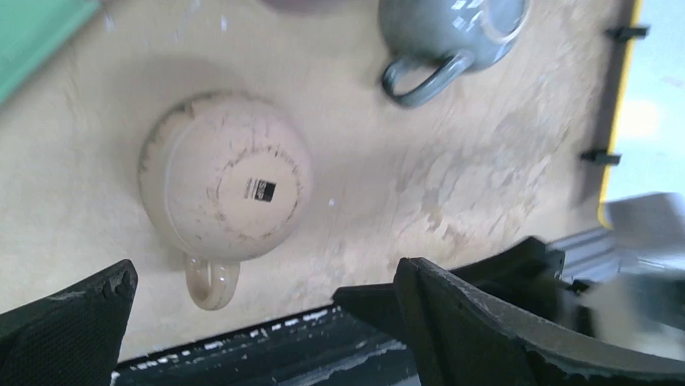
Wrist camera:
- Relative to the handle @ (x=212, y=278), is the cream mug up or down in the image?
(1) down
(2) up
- 2
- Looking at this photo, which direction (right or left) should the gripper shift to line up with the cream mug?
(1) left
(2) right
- 1
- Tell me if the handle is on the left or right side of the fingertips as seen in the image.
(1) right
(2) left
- 2
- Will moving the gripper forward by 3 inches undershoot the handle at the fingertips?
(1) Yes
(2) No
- 2
